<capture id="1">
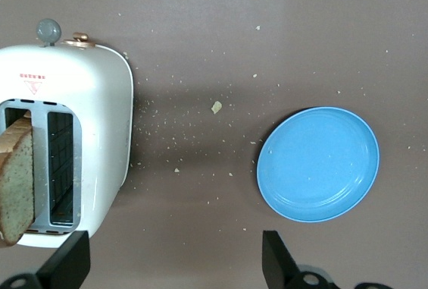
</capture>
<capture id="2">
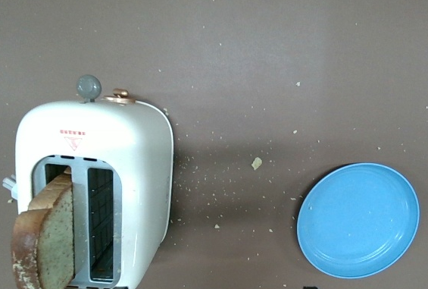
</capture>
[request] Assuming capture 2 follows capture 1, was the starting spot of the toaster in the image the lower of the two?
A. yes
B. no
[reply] B.
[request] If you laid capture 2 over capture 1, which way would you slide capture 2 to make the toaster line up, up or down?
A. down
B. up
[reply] B.
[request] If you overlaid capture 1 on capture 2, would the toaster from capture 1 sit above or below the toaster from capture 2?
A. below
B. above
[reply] B.
